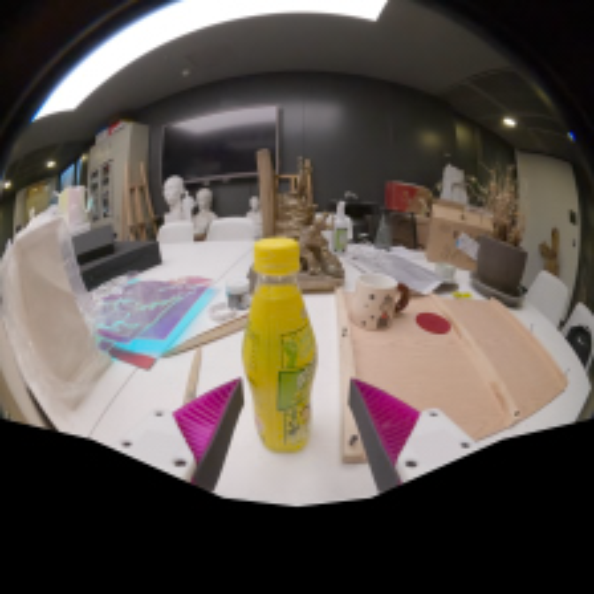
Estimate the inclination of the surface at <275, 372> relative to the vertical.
7 deg.
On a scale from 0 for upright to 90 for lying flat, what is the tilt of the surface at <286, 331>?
19 deg.
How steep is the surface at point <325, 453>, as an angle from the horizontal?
0 deg.
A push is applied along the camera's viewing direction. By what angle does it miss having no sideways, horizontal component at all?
64 deg.
